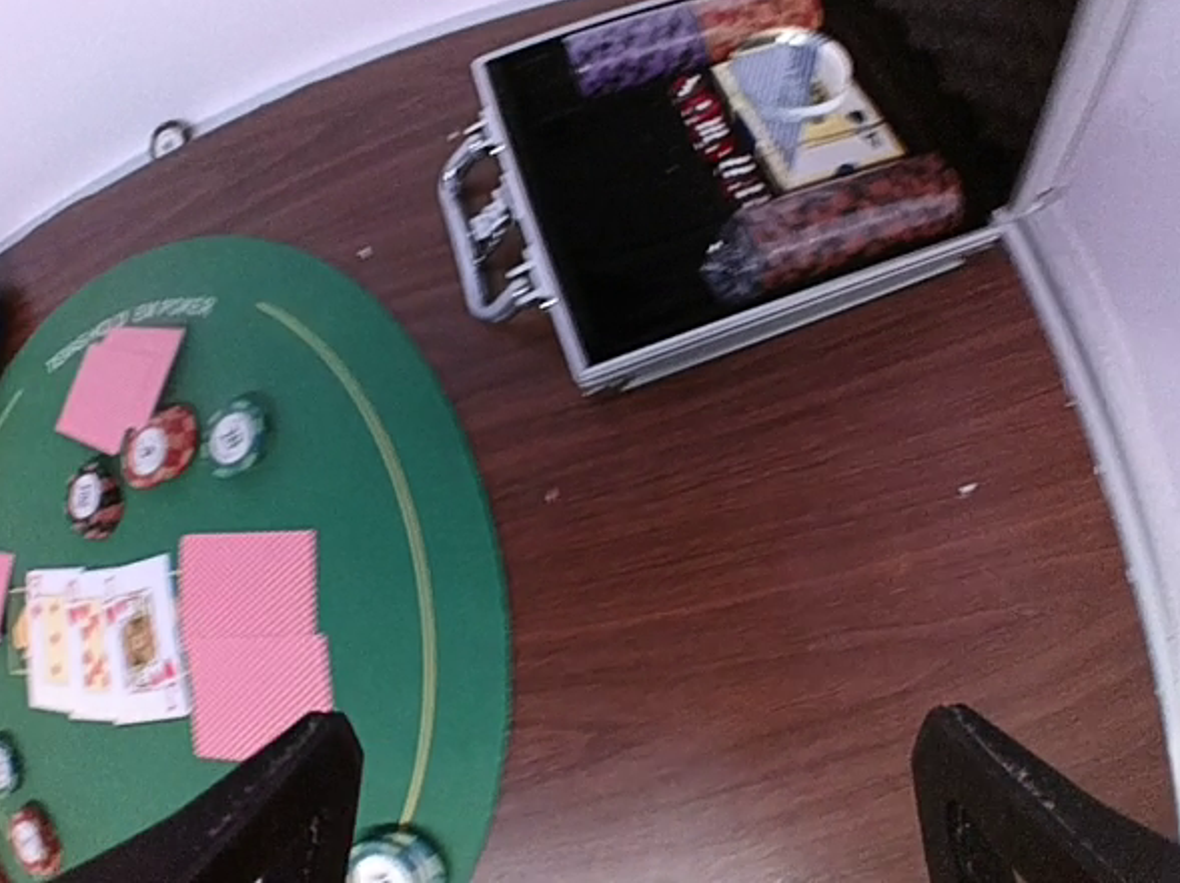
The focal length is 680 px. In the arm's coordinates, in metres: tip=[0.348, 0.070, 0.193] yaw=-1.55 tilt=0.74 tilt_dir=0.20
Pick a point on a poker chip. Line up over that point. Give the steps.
Poker chip: pixel (93, 497)
Spot straight below the gripper: (712, 664)
Error right in the image ≈ -0.344 m
Error up in the image ≈ 0.069 m
Image right, in the arm's axes = (cos(yaw), sin(yaw)) = (cos(-1.55), sin(-1.55)) = (0.021, -1.000)
Image up, in the arm's axes = (-sin(yaw), cos(yaw)) = (1.000, 0.021)
Move = error right × image right + error up × image up = -0.344 × (0.021, -1.000) + 0.069 × (1.000, 0.021) = (0.062, 0.345) m
New position = tip + move = (0.348, 0.070) + (0.062, 0.345) = (0.410, 0.415) m
Length of the move = √(0.062² + 0.345²) = 0.351 m
Lined up before the move (within 0.02 m)? 0.351 ≥ 0.02, so no
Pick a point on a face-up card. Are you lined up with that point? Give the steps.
Face-up card: pixel (147, 673)
Spot straight below the gripper: (712, 664)
Error right in the image ≈ -0.295 m
Error up in the image ≈ -0.026 m
Image right, in the arm's axes = (cos(yaw), sin(yaw)) = (cos(-1.55), sin(-1.55)) = (0.021, -1.000)
Image up, in the arm's axes = (-sin(yaw), cos(yaw)) = (1.000, 0.021)
Move = error right × image right + error up × image up = -0.295 × (0.021, -1.000) + (-0.026) × (1.000, 0.021) = (-0.032, 0.294) m
New position = tip + move = (0.348, 0.070) + (-0.032, 0.294) = (0.316, 0.364) m
Length of the move = √((-0.032)² + 0.294²) = 0.296 m
Lined up (within 0.02 m)? 0.296 ≥ 0.02, so no
